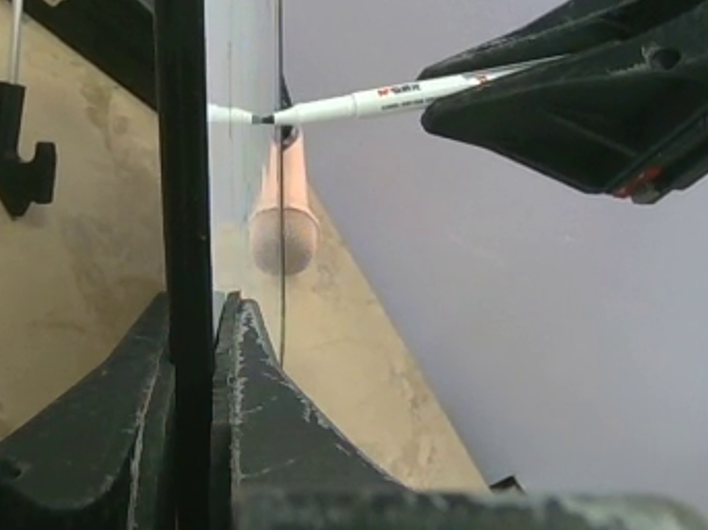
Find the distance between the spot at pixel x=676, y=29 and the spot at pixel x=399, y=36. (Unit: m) 0.519
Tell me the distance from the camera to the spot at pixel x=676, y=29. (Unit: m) 0.273
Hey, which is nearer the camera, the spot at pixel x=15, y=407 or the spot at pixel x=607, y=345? spot at pixel x=15, y=407
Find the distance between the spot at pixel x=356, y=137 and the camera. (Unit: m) 0.793
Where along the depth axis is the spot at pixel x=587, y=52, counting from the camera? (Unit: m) 0.281
